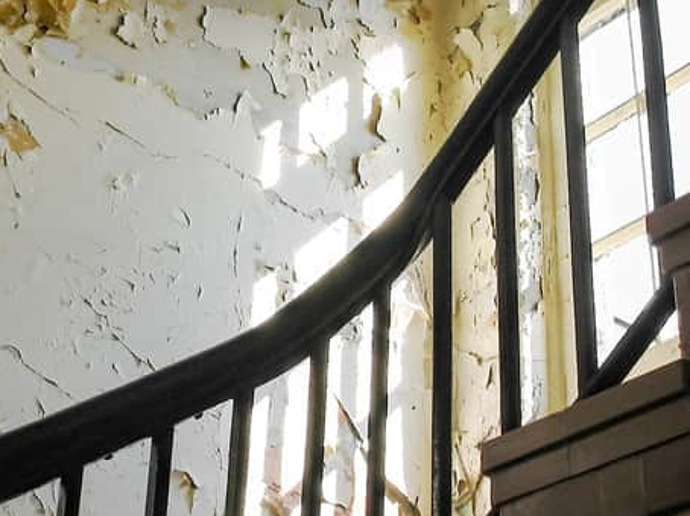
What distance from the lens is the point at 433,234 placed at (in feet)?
5.82

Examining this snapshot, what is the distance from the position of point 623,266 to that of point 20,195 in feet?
5.40

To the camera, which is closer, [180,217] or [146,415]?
[146,415]

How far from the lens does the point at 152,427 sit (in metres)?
1.49

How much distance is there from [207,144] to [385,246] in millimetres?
1923

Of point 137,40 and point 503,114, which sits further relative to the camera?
point 137,40

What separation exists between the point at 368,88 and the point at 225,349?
2550mm

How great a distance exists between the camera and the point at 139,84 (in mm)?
3522

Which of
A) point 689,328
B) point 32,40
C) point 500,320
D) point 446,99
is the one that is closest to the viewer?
point 689,328

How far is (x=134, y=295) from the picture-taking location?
10.9 feet

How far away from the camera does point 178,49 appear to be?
11.9 feet

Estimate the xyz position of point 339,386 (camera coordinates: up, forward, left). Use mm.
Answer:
(-344, 3580, 16)

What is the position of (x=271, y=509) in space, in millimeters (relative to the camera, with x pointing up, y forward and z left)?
(-635, 3366, 187)

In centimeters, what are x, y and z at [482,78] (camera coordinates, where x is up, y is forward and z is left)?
(55, 412, -42)

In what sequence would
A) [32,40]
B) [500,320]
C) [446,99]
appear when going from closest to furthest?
[500,320] → [32,40] → [446,99]

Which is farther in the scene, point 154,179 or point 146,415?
point 154,179

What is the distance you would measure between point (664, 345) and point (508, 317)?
1925mm

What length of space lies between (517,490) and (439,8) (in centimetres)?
308

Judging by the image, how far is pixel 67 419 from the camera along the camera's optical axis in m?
1.44

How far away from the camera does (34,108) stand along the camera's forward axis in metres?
3.32

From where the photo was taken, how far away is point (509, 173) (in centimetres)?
172

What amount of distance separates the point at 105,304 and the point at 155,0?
911mm

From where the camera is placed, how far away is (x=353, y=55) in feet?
13.3
